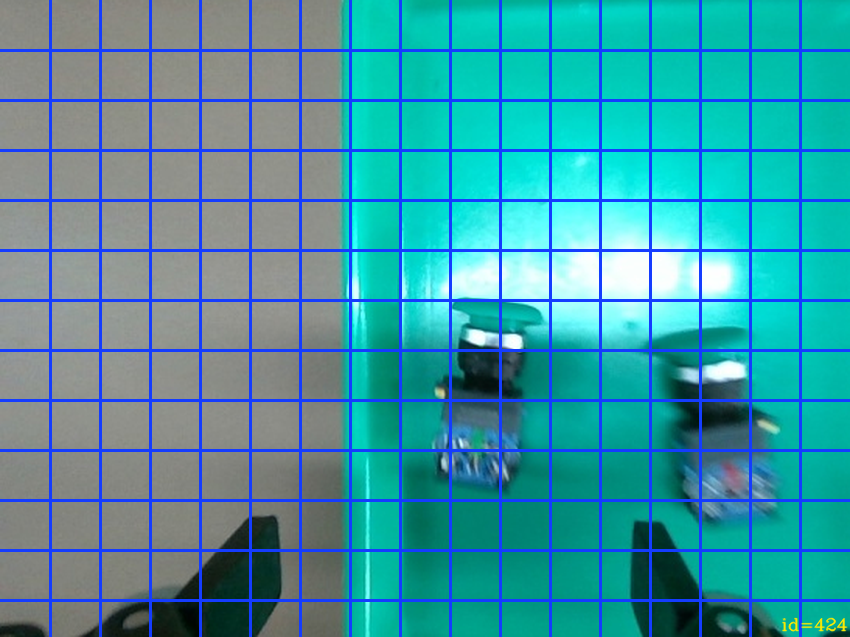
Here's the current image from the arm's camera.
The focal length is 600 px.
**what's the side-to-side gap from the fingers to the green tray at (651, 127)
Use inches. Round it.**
3 inches to the right

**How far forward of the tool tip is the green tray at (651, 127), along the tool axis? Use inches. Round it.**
5 inches

